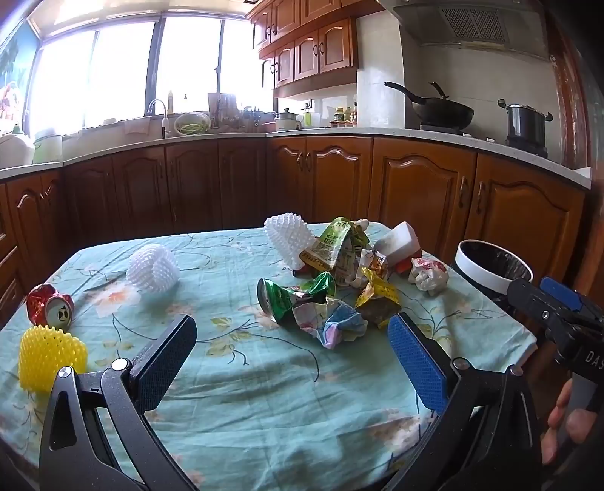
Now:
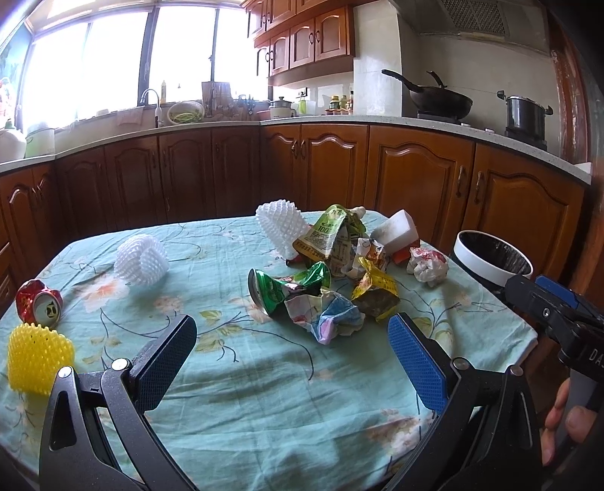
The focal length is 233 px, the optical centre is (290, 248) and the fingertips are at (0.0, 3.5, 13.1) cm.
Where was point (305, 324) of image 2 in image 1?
[311, 330]
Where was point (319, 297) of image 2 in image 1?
[325, 305]
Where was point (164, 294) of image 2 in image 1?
[175, 301]
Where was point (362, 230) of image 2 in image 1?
[366, 242]
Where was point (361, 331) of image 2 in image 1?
[364, 337]
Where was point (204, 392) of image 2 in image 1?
[216, 393]
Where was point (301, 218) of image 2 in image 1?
[307, 231]
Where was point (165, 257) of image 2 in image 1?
[176, 266]
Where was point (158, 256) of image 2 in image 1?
[169, 265]
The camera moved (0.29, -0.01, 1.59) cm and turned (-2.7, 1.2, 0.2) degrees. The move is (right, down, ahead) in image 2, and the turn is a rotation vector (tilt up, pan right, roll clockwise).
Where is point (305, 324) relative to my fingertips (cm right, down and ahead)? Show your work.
Match in image 1: (311, 330)
Lens distortion: small
Without the rotation = (311, 330) rotated by (2.7, -1.2, -0.2) degrees = (306, 318)
Shift in y = 318 - 324 = -6 px, too small to triangulate
Depth ~ 21.2 cm
Right of the camera ~ 1.4 cm
Down from the camera ~ 7.2 cm
From the fingertips = (right, down, depth) - fingertips = (1.4, 7.2, 21.2) - (0.0, 3.5, 13.1) = (1.4, 3.7, 8.1) cm
Is that point where the fingertips would close? no
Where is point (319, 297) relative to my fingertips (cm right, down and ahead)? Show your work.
Match in image 1: (325, 305)
Lens distortion: small
Without the rotation = (325, 305) rotated by (2.7, -1.2, -0.2) degrees = (320, 293)
Shift in y = 293 - 297 = -4 px, too small to triangulate
Depth ~ 21.1 cm
Right of the camera = (x - centre x) * depth / focal length = (319 - 290) * 21.1 / 233 = 2.6 cm
Down from the camera = (y - centre y) * depth / focal length = (297 - 248) * 21.1 / 233 = 4.4 cm
From the fingertips = (right, down, depth) - fingertips = (2.6, 4.4, 21.1) - (0.0, 3.5, 13.1) = (2.6, 0.9, 8.0) cm
Is that point where the fingertips would close? no
